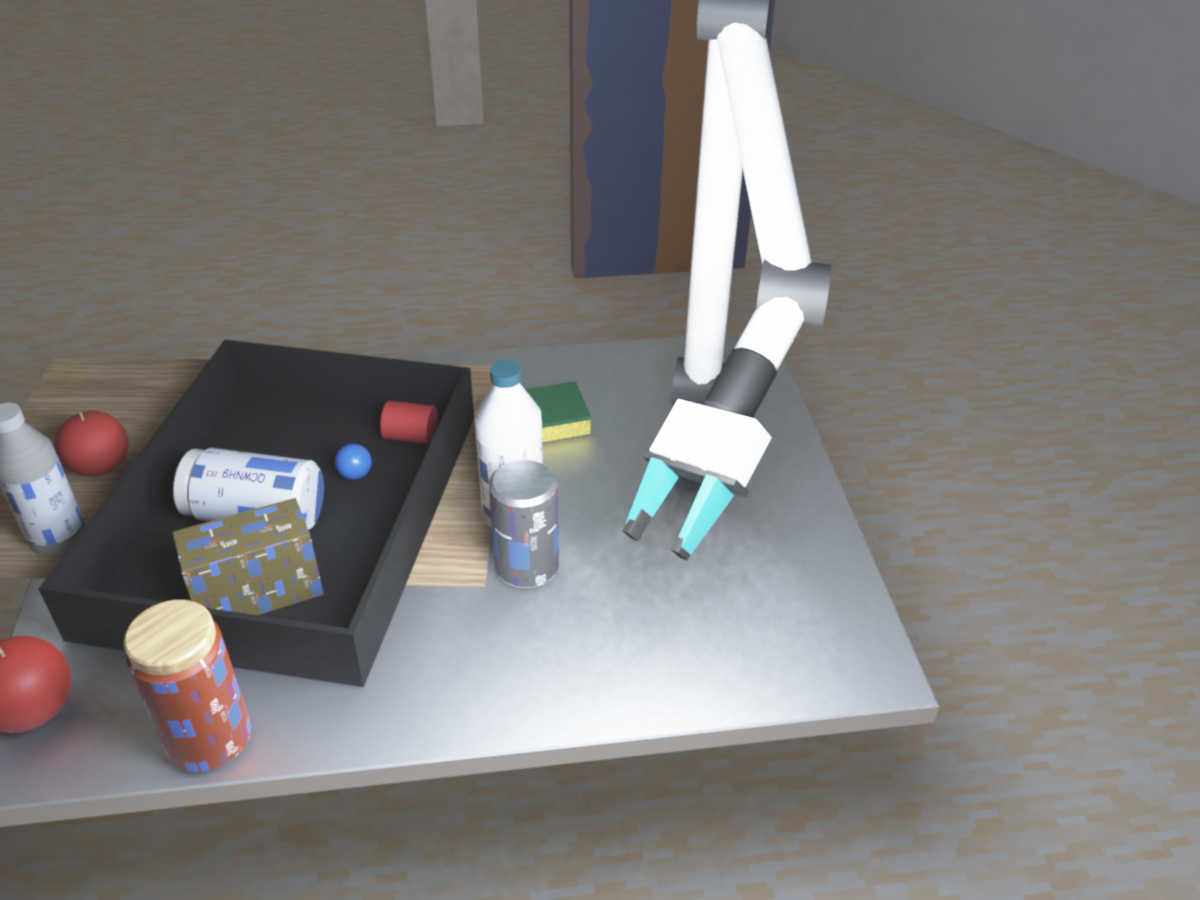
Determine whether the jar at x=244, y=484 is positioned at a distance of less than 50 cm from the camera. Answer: nope
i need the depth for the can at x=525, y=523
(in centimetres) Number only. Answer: 104.5
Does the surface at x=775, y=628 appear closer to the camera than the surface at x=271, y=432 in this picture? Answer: yep
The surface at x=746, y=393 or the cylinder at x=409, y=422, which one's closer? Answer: surface at x=746, y=393
